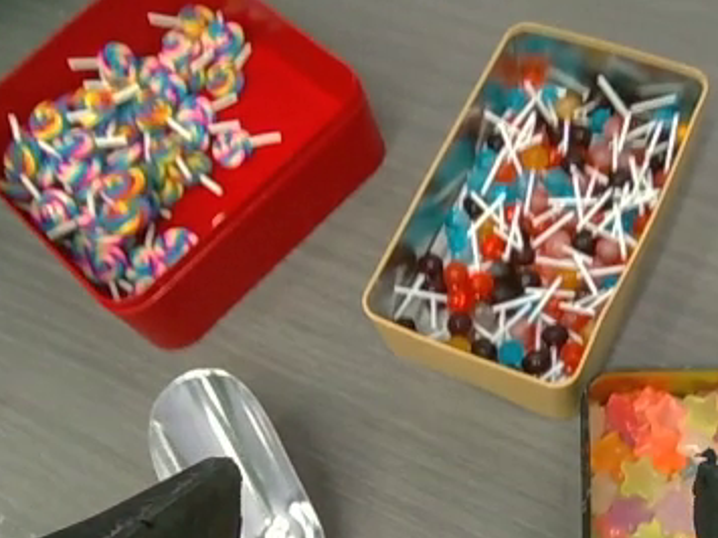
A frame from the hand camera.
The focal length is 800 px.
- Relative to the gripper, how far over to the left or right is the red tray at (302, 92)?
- Left by 4.3 inches
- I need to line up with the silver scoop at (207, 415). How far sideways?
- Left by 4.9 inches
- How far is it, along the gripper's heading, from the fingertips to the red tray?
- Roughly 14.8 inches
